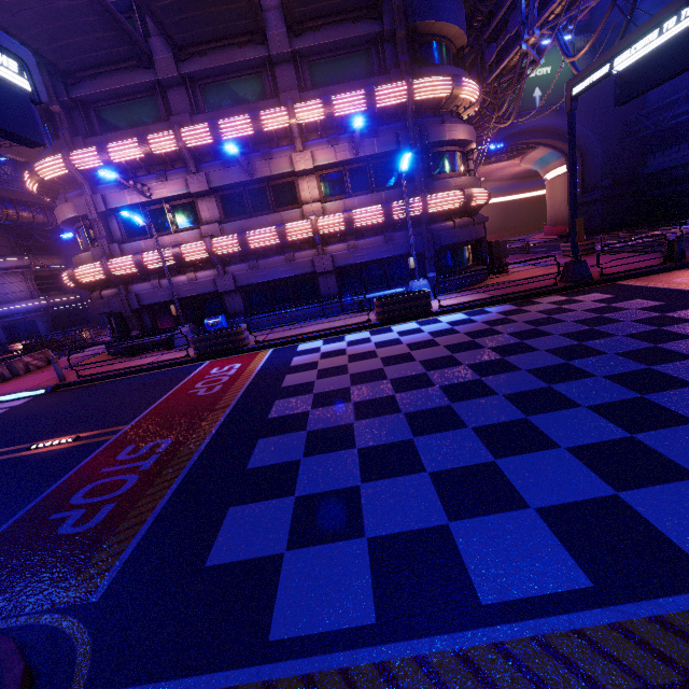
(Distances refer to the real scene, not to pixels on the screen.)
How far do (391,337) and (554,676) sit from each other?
9.86 metres

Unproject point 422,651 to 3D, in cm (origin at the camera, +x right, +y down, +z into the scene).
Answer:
(59, 234, 262)

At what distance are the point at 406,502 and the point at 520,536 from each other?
125 centimetres

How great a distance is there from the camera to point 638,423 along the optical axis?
477 cm

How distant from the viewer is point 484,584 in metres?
3.03

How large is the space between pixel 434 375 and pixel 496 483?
12.6 ft

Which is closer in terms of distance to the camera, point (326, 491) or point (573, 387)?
point (326, 491)

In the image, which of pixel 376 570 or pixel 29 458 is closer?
pixel 376 570

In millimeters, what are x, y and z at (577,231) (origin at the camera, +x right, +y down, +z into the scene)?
(9128, -4406, 13492)

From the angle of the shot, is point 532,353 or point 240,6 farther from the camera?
point 240,6

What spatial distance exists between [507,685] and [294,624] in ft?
5.54

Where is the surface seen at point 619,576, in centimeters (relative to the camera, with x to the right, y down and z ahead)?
(230, 194, 288)

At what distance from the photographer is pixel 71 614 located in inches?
140

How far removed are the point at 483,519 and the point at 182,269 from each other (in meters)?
17.6

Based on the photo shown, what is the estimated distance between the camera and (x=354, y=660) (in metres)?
2.66

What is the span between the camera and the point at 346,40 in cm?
1503

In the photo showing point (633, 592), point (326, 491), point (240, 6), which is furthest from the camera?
point (240, 6)

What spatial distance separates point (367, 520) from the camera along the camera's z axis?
401 cm

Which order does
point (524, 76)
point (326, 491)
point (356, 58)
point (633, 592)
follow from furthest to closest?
point (524, 76)
point (356, 58)
point (326, 491)
point (633, 592)

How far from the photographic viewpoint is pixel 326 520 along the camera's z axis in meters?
4.14

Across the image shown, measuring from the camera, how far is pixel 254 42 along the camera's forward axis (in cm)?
1477

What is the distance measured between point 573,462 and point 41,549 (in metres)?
7.05

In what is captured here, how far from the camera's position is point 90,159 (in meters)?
15.1
